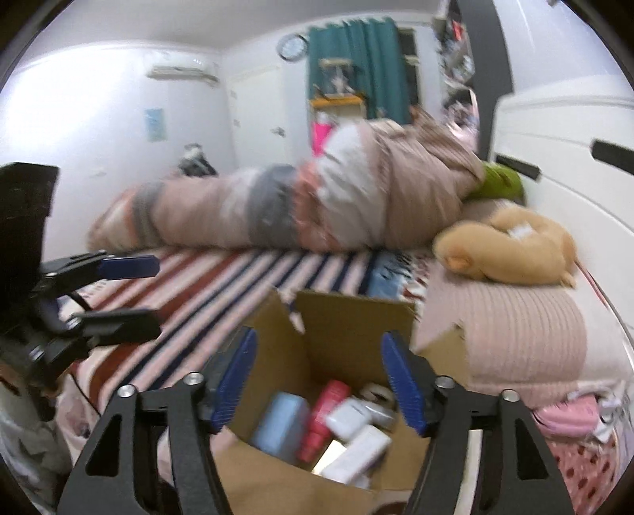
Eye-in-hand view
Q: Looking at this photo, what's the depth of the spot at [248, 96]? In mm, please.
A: Maybe 2711 millimetres.
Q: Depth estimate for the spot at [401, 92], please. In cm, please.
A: 205 centimetres or so.
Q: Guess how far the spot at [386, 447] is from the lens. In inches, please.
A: Depth: 8 inches.
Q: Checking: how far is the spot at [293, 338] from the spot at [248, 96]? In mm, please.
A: About 3638 millimetres, straight-line.
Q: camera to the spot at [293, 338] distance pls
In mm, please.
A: Its depth is about 282 millimetres.
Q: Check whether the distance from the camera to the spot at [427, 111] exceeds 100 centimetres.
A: Yes
